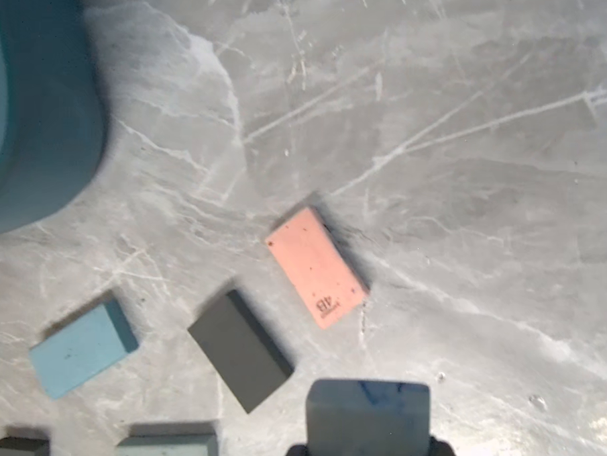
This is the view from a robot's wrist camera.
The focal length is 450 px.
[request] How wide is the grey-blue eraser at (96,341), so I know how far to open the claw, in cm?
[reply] 2.5 centimeters
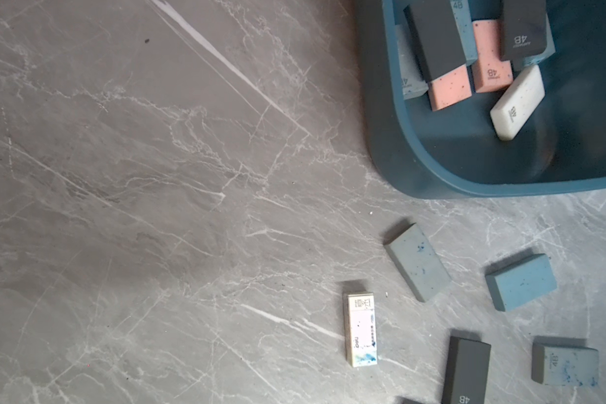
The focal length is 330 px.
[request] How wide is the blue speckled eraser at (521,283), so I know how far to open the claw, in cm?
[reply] 2.7 centimeters
